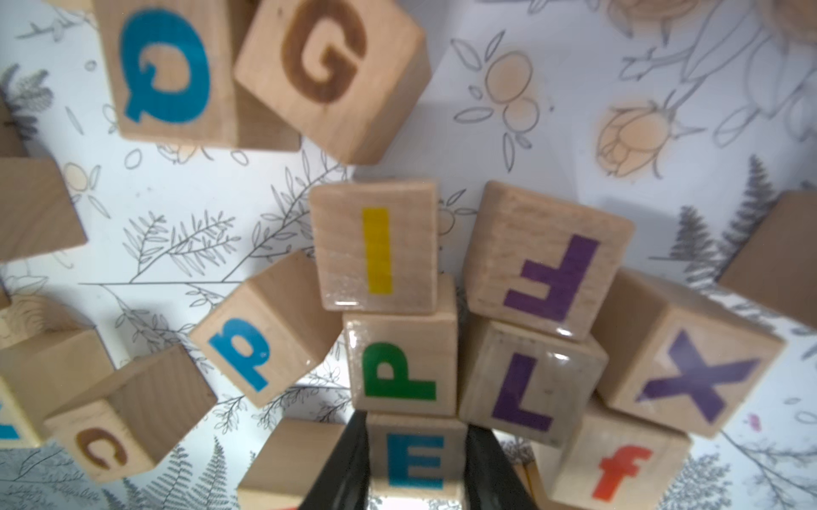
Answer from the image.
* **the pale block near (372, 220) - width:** 2.9 cm
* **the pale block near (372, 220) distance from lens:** 6.4 cm
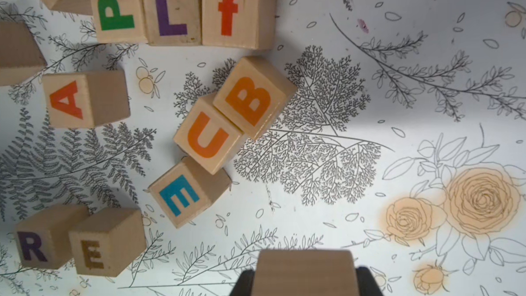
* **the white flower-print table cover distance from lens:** 16.2 cm
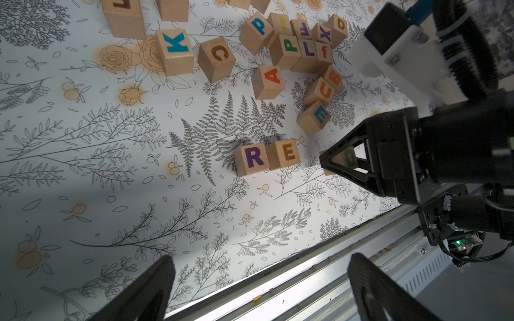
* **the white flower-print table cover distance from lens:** 16.9 cm
